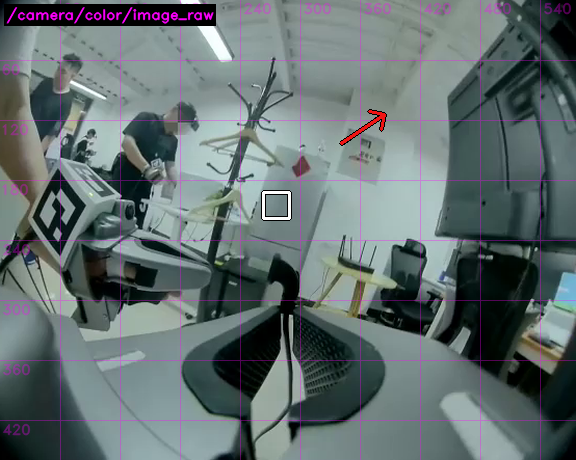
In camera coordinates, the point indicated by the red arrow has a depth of 1.54 metres.
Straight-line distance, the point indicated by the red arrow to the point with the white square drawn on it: 1.84 metres.
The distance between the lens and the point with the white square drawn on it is 1.31 metres.
